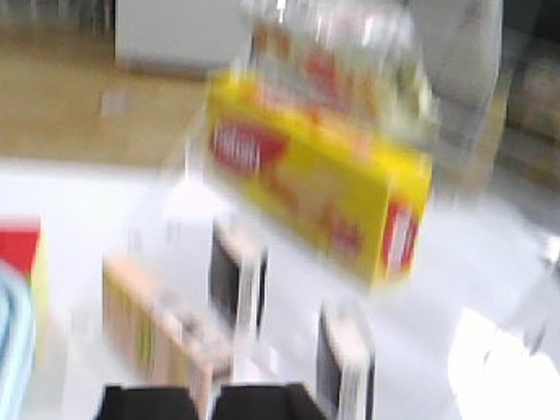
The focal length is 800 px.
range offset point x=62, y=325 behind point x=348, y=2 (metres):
0.128
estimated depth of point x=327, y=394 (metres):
0.494
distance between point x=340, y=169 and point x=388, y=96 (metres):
0.057
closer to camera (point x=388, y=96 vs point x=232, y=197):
point x=388, y=96
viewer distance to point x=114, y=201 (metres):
0.878
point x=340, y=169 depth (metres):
0.512
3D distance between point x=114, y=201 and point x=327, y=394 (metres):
0.455
